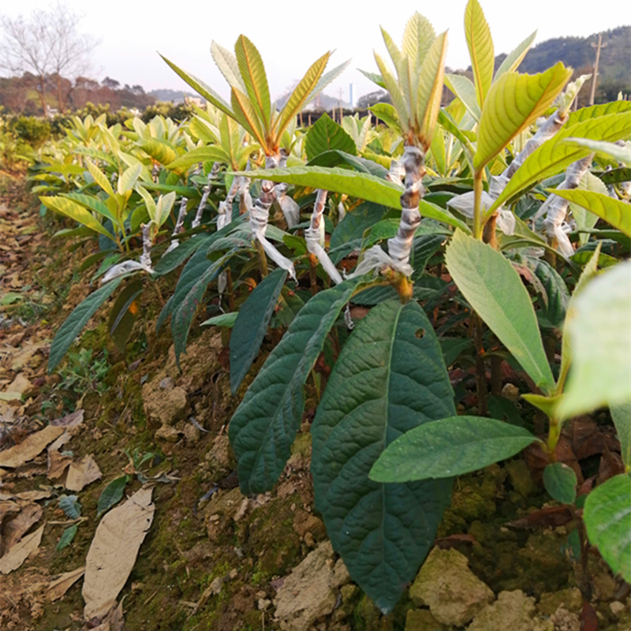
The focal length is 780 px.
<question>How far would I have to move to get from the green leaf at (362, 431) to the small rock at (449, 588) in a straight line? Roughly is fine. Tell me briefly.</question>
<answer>Estimated: 142 millimetres.</answer>
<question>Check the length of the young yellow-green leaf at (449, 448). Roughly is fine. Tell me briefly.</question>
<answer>around 88 millimetres</answer>
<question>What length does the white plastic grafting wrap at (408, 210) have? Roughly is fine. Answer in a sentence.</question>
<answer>I'd put the white plastic grafting wrap at (408, 210) at 77 millimetres.</answer>
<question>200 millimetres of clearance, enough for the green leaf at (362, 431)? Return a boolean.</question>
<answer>true</answer>
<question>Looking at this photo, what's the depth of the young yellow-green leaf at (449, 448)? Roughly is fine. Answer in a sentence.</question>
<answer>It's 428 millimetres away.</answer>
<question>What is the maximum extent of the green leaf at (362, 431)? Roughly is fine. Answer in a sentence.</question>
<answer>I'd guess 179 millimetres.</answer>
